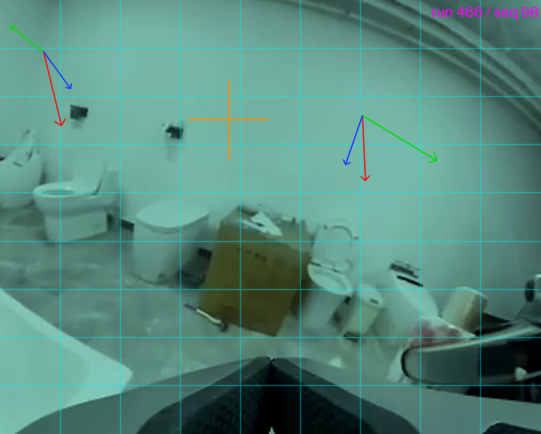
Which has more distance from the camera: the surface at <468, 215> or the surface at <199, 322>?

the surface at <468, 215>

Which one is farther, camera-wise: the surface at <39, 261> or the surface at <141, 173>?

the surface at <141, 173>

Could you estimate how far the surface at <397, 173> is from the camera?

7 feet

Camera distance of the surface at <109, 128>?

7 feet

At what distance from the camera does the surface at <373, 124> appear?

6 feet

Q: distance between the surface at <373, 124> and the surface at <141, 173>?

7 feet

